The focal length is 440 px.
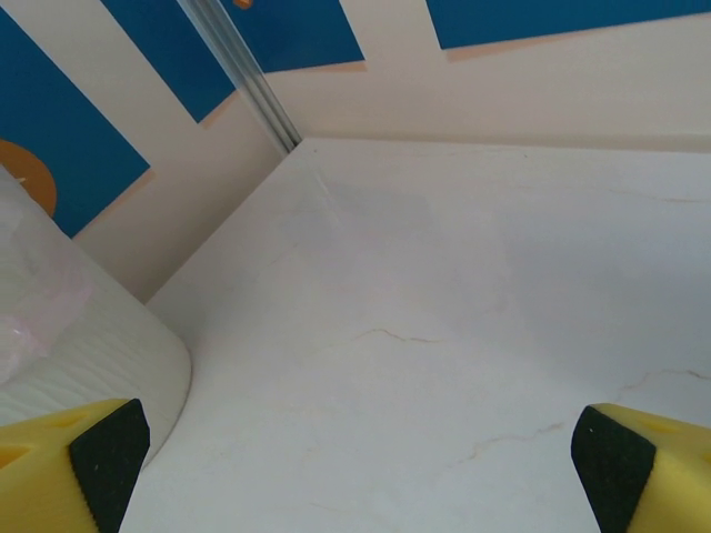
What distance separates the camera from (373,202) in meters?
0.584

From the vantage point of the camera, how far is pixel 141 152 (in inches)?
26.71

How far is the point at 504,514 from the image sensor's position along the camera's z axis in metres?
0.288

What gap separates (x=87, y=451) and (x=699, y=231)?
1.440 feet

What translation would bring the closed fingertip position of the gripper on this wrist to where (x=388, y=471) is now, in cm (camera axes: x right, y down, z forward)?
(2.6, 12.7, 24.7)

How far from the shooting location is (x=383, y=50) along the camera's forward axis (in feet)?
1.816

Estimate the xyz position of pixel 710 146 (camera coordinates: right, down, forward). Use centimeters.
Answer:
(33.3, -11.2, 40.3)

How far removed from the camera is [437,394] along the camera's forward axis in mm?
365

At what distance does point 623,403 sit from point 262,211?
55.3 centimetres

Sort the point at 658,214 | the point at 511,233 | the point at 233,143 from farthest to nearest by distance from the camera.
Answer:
the point at 233,143
the point at 511,233
the point at 658,214

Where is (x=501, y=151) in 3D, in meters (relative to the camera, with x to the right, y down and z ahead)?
(0.182, -0.142, 0.535)

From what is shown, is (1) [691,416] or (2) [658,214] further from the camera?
(2) [658,214]

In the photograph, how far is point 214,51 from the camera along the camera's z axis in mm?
721

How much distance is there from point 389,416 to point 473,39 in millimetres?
397

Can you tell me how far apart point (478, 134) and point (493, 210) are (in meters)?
0.141

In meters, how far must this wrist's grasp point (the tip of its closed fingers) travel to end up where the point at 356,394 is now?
0.317

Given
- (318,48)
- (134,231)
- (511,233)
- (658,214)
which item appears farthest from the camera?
(134,231)

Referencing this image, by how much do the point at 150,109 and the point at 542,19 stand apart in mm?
561

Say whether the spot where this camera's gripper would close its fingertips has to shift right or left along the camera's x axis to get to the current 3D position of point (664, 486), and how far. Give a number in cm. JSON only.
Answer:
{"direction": "right", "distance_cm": 4.7}

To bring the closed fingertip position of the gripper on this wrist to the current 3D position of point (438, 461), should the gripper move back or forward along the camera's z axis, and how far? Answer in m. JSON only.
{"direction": "forward", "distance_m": 0.235}

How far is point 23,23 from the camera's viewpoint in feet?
1.797

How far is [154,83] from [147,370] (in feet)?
1.505

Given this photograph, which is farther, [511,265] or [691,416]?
[511,265]

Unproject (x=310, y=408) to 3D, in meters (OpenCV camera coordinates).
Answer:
(-0.040, 0.134, 0.412)

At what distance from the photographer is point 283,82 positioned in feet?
2.419

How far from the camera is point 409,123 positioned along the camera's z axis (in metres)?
0.626
